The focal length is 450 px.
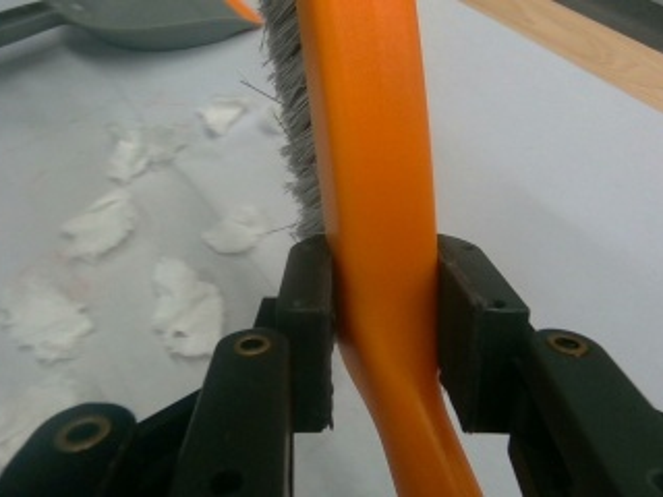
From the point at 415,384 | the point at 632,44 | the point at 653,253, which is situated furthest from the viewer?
the point at 632,44

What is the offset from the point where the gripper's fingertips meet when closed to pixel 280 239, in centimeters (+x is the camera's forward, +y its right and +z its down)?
(16.4, -4.2, -1.2)

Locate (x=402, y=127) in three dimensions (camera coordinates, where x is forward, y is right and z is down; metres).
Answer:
(0.083, 0.013, -0.023)

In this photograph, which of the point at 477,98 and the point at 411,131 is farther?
the point at 477,98

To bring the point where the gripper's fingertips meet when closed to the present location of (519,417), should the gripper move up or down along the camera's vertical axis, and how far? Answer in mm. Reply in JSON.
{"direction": "down", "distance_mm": 21}

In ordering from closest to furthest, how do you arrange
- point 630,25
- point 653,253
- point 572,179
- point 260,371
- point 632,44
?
point 260,371
point 653,253
point 572,179
point 632,44
point 630,25

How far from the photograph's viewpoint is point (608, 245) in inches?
10.23

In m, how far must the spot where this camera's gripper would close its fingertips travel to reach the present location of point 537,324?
0.161

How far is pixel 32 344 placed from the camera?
0.808ft

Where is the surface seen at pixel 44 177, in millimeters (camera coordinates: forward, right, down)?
(317, -201, -50)

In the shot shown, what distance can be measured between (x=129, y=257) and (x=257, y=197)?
86 mm

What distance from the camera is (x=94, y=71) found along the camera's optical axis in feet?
1.248

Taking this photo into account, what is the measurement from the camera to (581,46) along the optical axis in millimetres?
394

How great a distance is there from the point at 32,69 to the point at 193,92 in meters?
0.151

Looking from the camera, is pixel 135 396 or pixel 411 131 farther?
pixel 135 396

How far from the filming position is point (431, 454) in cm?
8.9

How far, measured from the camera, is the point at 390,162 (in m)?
0.084

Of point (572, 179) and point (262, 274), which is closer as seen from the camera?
point (262, 274)

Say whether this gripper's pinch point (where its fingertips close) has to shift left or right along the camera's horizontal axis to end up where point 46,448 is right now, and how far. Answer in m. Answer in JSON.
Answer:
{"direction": "left", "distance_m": 0.045}

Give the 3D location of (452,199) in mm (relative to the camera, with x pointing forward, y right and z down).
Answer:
(285, 77, -31)

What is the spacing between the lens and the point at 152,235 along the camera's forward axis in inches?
11.19

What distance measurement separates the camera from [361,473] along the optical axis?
203 mm

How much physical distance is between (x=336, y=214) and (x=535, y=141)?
0.271m

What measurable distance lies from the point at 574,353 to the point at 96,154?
34.2 cm

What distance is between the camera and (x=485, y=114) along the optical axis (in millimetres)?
327

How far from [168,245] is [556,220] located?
0.238 m

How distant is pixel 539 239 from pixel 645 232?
6.3 centimetres
